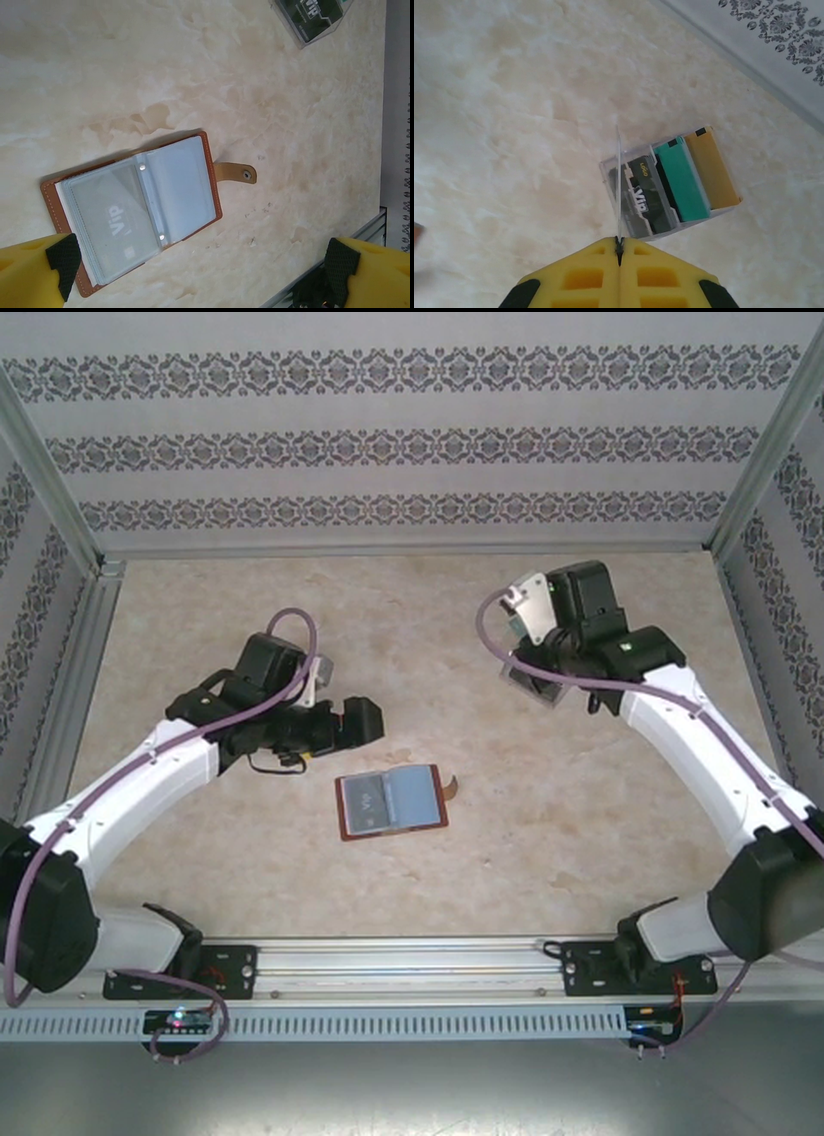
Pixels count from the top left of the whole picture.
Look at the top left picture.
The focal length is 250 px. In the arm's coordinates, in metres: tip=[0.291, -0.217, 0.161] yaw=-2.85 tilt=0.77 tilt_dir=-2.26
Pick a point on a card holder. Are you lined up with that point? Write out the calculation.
Card holder: at (137, 212)
Spot straight below the gripper: (95, 190)
Error right in the image ≈ 0.035 m
Error up in the image ≈ -0.022 m
Image right, in the arm's axes = (cos(yaw), sin(yaw)) = (cos(-2.85), sin(-2.85)) = (-0.958, -0.287)
Image up, in the arm's axes = (-sin(yaw), cos(yaw)) = (0.287, -0.958)
Move = error right × image right + error up × image up = 0.035 × (-0.958, -0.287) + (-0.022) × (0.287, -0.958) = (-0.040, 0.011) m
Target = tip + move = (0.291, -0.217) + (-0.040, 0.011) = (0.251, -0.206) m
Length of the move = √((-0.040)² + 0.011²) = 0.041 m
Lined up (within 0.02 m)? 0.041 ≥ 0.02, so no
